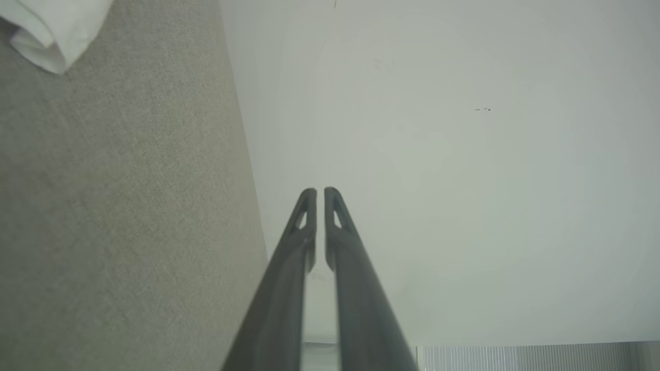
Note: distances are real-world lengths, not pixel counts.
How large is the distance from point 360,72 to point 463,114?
0.256 metres

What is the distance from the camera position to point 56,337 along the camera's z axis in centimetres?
11.8

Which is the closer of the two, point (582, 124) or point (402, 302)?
point (582, 124)

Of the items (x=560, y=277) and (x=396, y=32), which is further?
(x=560, y=277)

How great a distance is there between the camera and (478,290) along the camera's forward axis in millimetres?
853

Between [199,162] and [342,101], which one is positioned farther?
[342,101]

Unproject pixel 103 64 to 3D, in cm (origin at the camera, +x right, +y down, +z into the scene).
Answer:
(-12.9, -6.5, 13.8)

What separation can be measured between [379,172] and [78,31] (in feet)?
1.982

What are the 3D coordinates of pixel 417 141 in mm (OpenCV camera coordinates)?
(216, -87, 612)

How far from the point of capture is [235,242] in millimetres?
325

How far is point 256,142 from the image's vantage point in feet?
2.051

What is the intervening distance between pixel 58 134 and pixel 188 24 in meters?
0.153

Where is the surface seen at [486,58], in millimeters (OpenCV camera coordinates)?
(324, -246, 507)

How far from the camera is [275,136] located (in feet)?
2.019

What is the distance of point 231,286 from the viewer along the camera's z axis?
0.311 m

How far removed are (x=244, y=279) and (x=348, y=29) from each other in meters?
0.482

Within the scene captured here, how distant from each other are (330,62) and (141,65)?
0.415m

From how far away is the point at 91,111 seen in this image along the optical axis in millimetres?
133

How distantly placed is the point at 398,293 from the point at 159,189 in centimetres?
93.8

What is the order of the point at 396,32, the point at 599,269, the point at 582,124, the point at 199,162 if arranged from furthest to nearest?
the point at 599,269 > the point at 582,124 > the point at 396,32 > the point at 199,162

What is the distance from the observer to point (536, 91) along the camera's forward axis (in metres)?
0.536

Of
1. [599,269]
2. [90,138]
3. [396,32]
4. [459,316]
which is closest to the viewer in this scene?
[90,138]

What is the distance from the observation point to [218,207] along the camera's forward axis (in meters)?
0.278
